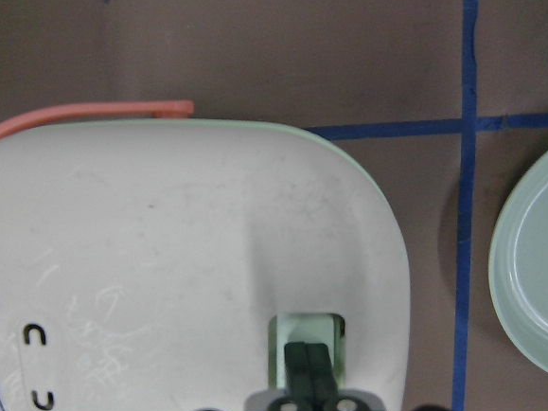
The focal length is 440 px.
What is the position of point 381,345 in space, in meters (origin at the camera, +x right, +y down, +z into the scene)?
(0.038, 0.049, 0.153)

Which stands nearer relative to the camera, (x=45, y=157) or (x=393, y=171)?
(x=45, y=157)

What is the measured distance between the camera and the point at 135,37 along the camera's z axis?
307 millimetres

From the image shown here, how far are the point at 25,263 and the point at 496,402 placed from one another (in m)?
0.362

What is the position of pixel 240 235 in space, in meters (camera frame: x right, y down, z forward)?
(-0.011, 0.010, 0.144)

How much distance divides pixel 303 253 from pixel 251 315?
28mm

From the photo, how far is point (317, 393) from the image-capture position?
0.123m

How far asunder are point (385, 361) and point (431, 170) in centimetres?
19.5

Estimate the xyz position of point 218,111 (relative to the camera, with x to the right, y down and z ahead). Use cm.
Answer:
(-4.0, -6.8, 31.4)

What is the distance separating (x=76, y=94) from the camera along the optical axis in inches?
12.46

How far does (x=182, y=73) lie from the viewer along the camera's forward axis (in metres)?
0.310

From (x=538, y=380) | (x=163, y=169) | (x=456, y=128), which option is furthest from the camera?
(x=538, y=380)

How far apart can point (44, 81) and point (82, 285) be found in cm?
22.7

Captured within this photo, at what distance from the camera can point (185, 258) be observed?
0.146 m

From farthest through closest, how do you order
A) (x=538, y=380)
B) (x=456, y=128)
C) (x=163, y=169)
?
(x=538, y=380) > (x=456, y=128) > (x=163, y=169)

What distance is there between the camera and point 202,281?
5.77 inches

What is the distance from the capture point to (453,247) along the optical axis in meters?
0.326

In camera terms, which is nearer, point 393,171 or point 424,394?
point 393,171

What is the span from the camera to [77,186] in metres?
0.147

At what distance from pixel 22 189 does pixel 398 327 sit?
0.453 ft

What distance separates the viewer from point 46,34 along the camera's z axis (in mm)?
309

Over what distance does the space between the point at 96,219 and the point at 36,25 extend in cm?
23.5
